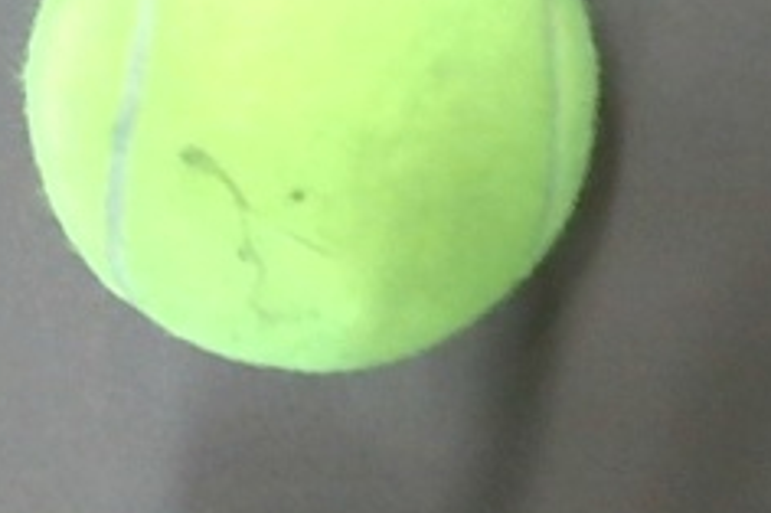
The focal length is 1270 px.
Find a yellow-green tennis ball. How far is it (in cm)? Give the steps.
Location: (308, 76)
Edges: (44, 1), (580, 180)
Apparent size = √((580 - 44)² + (180 - 1)²) = 565 px
True size ≈ 6.4 cm
Depth = focal length × true size / apparent size = 1270 × 6.4 / 565 = 14.4 cm
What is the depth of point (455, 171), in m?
0.136
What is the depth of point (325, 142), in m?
0.133
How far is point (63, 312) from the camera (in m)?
0.183
